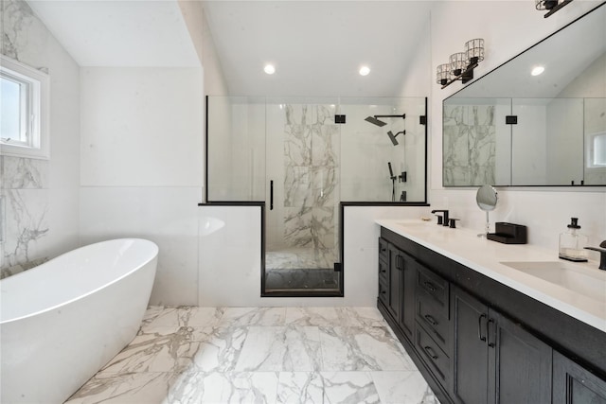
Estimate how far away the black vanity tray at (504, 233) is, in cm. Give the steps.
Opposite edges: (486, 234), (527, 237)
True size ≈ 23.9 cm
Size in pixels = √((527 - 486)² + (237 - 234)²) = 41 px
Focal length ≈ 260 px
Distance = focal length × true size / size in pixels = 260 × 23.9 / 41 = 151.6 cm
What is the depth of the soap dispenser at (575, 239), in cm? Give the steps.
Opposite edges: (573, 217), (573, 261)
True size ≈ 20.0 cm
Size in pixels = 261 - 217 = 44 px
Distance = focal length × true size / size in pixels = 260 × 20.0 / 44 = 118.2 cm
